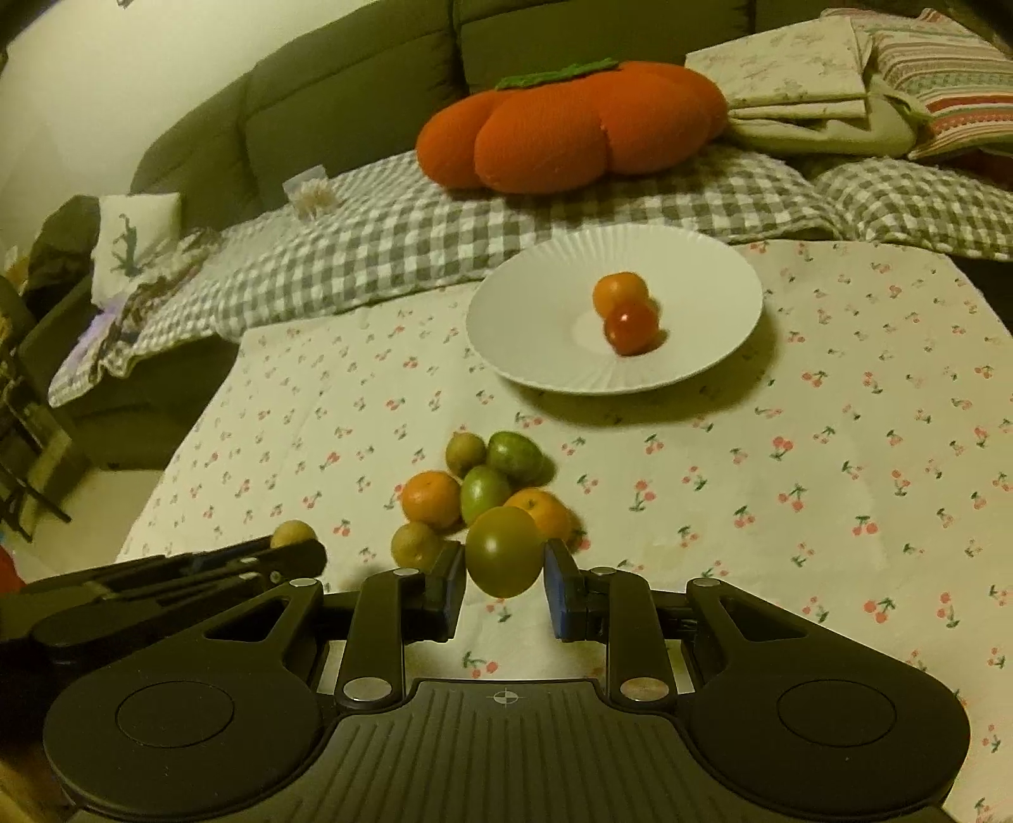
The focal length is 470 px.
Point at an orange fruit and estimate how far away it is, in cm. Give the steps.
Position in the image: (430, 498)
Edges: (401, 500), (459, 500)
Size in the image = 459 − 401 = 58 px
Actual size ≈ 3.3 cm
Depth = focal length × actual size / size in the image = 470 × 3.3 / 58 = 26.7 cm
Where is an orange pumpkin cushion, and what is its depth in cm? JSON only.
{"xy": [638, 118], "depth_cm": 34.4}
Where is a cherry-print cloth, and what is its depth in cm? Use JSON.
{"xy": [835, 470], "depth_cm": 21.2}
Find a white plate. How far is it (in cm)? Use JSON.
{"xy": [532, 321], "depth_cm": 34.9}
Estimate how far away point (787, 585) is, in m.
0.182
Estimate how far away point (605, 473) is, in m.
0.258
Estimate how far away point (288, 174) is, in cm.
89.9
